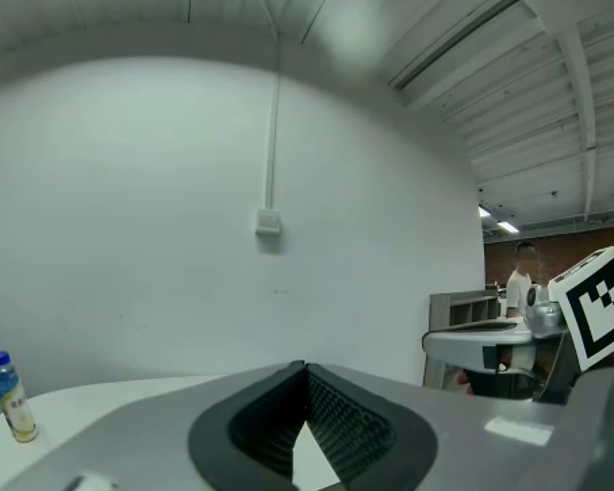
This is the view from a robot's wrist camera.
Let me know the depth of pixel [388, 373]. Answer in mm.
985 millimeters, roughly.
How far away from the viewer does pixel [391, 240] sit? Answer in mm.
Close to 1106 millimeters.
Which is the more distant of pixel [296, 307] and pixel [475, 332]?
Probably pixel [296, 307].
Can you tell how far pixel [359, 364] is from the camera? Answer in mm.
It's about 916 millimeters away.
Depth to pixel [303, 234], please. Answer in mm.
895 millimeters from the camera.
